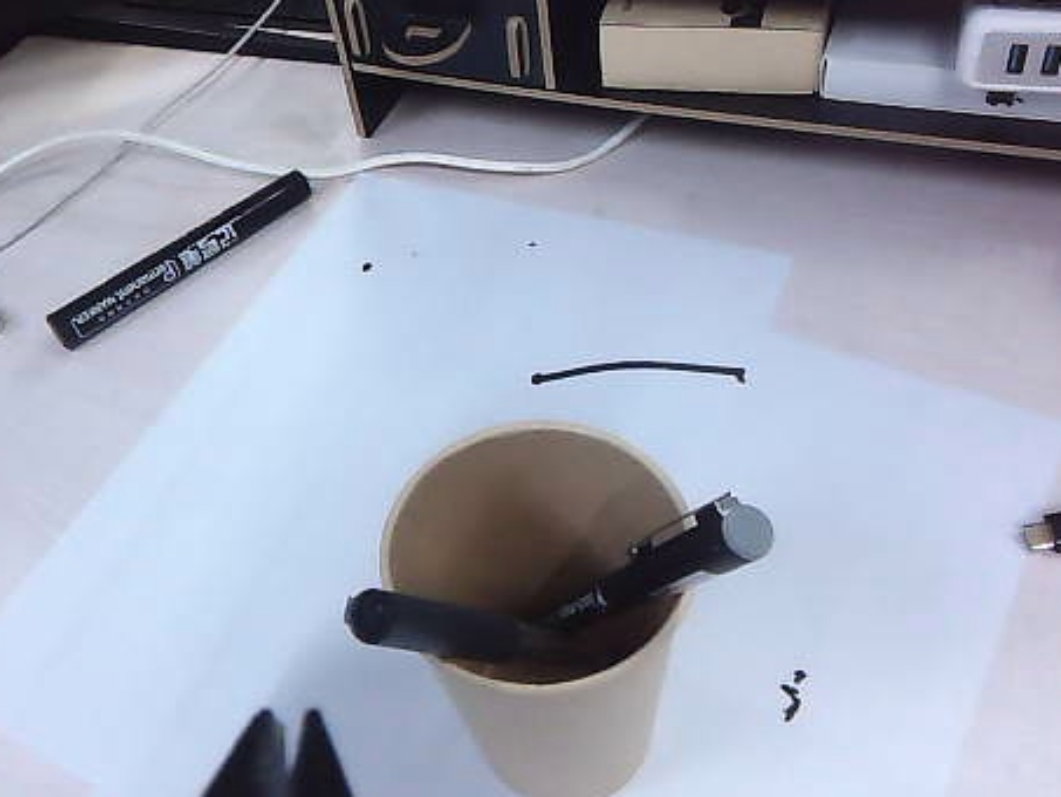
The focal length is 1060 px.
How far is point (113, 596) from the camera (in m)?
0.381
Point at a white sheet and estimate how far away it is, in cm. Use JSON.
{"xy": [181, 612], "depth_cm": 37.1}
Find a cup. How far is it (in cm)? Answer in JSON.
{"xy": [525, 512], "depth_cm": 29.9}
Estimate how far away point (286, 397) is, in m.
0.434
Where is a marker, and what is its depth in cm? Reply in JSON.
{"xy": [176, 261], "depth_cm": 49.0}
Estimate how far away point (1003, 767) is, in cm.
29.1
